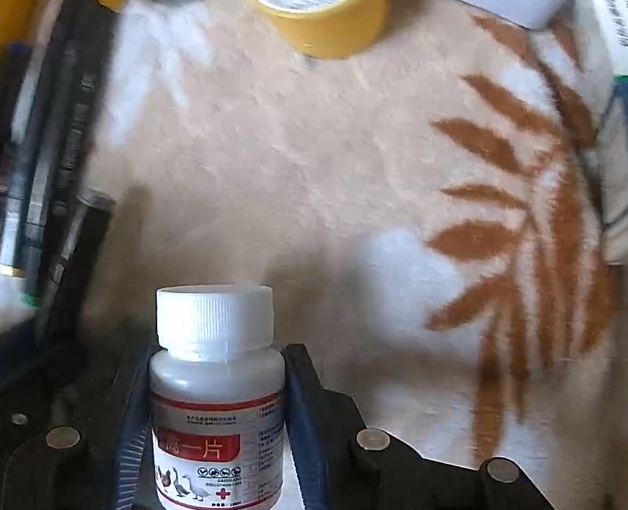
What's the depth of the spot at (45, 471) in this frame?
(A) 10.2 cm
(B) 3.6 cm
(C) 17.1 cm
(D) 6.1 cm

D

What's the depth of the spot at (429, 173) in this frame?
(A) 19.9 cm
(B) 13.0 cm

B

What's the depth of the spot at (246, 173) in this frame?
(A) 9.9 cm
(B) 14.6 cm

B

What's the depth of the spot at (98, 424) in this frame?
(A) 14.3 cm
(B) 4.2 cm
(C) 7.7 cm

C

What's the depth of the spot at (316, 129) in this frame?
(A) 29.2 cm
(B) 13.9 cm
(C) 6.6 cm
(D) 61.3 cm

B

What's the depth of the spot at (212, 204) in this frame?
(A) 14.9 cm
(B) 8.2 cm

A

